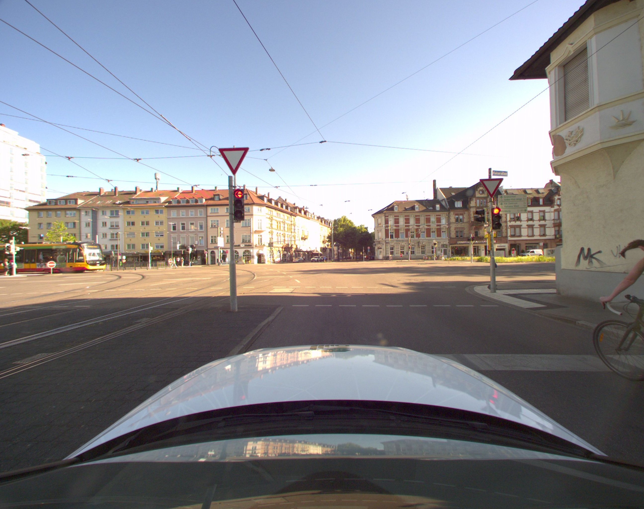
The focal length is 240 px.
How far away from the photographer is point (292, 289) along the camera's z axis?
1002 centimetres

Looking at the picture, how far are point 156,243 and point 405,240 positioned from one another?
59894mm

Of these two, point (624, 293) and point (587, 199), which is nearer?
point (624, 293)

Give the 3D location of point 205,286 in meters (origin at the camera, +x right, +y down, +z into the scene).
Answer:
(-5.99, 1.61, 11.88)

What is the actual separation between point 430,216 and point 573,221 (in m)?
53.7

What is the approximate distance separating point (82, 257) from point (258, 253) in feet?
112

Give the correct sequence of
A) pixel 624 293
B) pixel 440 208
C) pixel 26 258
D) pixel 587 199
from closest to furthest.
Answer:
pixel 624 293, pixel 587 199, pixel 26 258, pixel 440 208

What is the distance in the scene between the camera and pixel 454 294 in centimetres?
875

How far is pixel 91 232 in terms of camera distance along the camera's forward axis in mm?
58351

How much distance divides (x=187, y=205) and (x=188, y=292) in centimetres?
5676

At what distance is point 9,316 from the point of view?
630 cm

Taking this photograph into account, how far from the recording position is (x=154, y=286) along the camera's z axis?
12.1 metres

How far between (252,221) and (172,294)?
168 feet

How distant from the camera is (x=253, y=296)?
838cm

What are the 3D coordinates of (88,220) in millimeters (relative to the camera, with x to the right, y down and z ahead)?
(-57845, -7929, 58661)

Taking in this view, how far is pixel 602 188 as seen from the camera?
640 centimetres

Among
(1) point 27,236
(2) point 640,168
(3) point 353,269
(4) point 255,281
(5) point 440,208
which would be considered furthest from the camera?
(1) point 27,236

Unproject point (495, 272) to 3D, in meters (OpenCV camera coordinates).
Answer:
(11.93, 1.34, 17.00)

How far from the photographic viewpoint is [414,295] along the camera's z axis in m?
8.54

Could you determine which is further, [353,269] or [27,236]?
[27,236]

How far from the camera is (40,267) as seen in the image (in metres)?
26.6

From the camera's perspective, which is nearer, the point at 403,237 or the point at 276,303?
the point at 276,303

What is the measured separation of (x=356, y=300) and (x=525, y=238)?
67458mm
